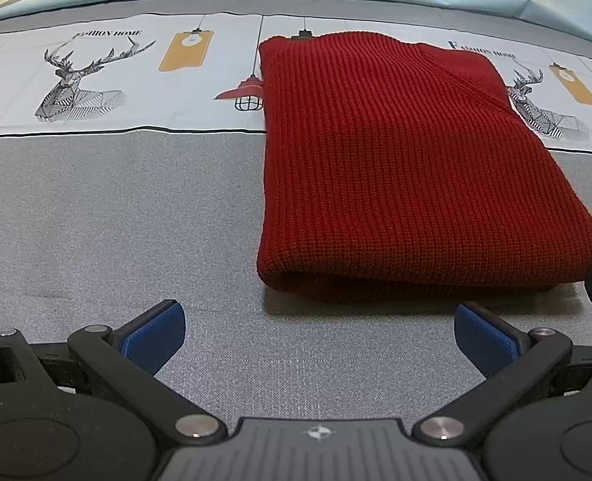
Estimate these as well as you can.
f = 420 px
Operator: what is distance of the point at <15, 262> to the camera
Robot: 30.3 centimetres
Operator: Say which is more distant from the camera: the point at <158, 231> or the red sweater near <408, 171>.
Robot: The point at <158, 231>
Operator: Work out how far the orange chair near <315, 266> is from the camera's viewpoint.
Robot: I'd need a view that shows the orange chair, and this one doesn't.
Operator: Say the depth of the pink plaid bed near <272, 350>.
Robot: I can't see the pink plaid bed here.
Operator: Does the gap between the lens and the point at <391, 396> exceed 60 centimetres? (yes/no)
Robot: No
